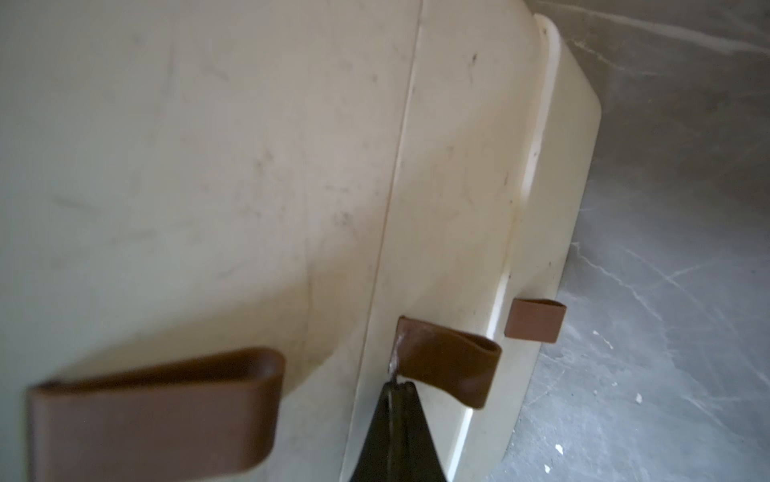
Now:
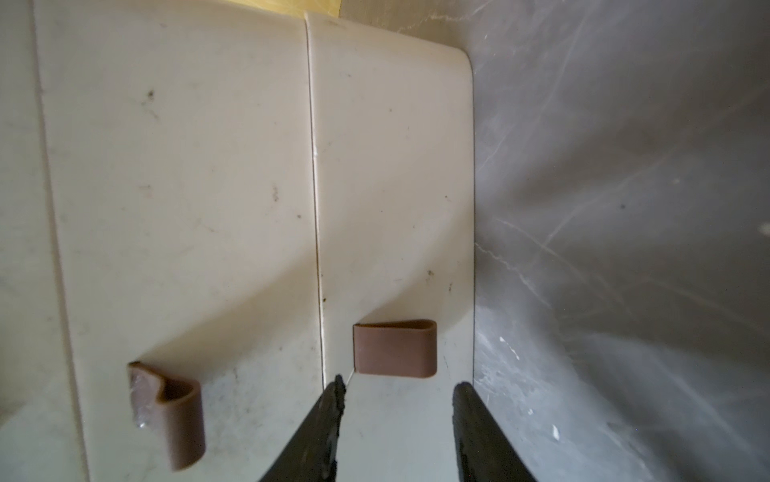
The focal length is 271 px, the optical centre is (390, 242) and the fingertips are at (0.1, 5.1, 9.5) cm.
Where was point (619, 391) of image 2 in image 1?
[710, 377]
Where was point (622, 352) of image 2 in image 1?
[721, 355]
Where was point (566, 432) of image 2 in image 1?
[649, 398]
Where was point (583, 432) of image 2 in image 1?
[668, 399]
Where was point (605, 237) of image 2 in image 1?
[730, 286]
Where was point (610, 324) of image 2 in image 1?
[716, 338]
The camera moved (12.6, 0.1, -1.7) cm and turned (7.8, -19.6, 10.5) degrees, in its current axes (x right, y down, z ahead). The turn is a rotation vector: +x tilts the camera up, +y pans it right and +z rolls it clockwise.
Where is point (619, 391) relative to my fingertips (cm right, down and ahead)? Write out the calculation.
In image 1: (710, 377)
Lens distortion: small
Without the rotation = (710, 377) rotated by (-7.8, 19.6, -10.5) degrees = (1257, 442)
Disparity in x = 1257 - 619 = 638 px
Pixels from centre = 1257 - 390 = 867 px
Depth = (focal length · move right - pixels from centre · move ahead) / disparity = (271 · 12.6 - 867 · (-1.7)) / 638 = (3414.6 - (-1473.9)) / 638 = 4888.5 / 638 = 7.7 cm
Right of the camera ≈ 6.5 cm
Down from the camera ≈ 3.9 cm
Offset = (right, down, depth) - fingertips = (6.5, 3.9, 7.7) - (0.1, 5.1, 9.5) = (6.4, -1.2, -1.8) cm
Would closing now pinch that exact spot? no
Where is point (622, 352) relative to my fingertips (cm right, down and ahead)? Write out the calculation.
In image 1: (721, 355)
Lens distortion: small
Without the rotation = (721, 355) rotated by (-7.8, 19.6, -10.5) degrees = (1271, 392)
Disparity in x = 1271 - 622 = 649 px
Pixels from centre = 1271 - 390 = 881 px
Depth = (focal length · move right - pixels from centre · move ahead) / disparity = (271 · 12.6 - 881 · (-1.7)) / 649 = (3414.6 - (-1497.7)) / 649 = 4912.3 / 649 = 7.6 cm
Right of the camera ≈ 6.5 cm
Down from the camera ≈ 2.9 cm
Offset = (right, down, depth) - fingertips = (6.5, 2.9, 7.6) - (0.1, 5.1, 9.5) = (6.4, -2.2, -1.9) cm
Would closing now pinch that exact spot? no
